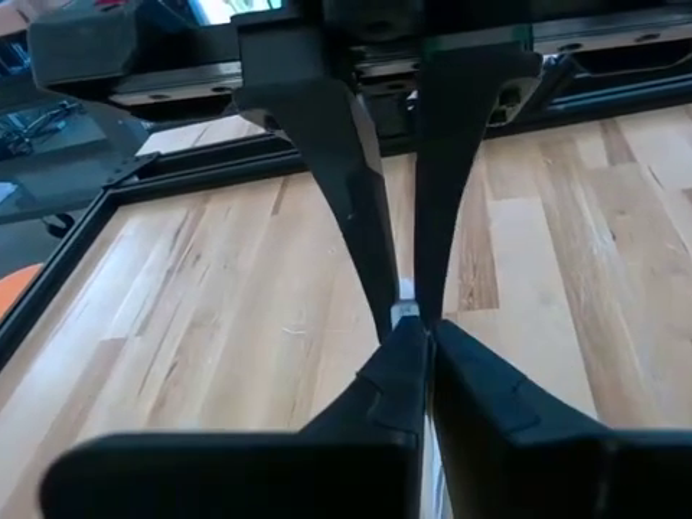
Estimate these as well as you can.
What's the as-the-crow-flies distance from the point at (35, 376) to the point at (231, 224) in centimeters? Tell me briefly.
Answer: My estimate is 22.3cm.
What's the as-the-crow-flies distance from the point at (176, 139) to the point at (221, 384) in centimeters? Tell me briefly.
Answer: My estimate is 45.6cm.
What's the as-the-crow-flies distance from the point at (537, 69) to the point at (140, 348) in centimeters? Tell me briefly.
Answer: My estimate is 40.1cm.
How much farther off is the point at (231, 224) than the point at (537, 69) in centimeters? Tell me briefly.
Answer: Close to 40.6cm.
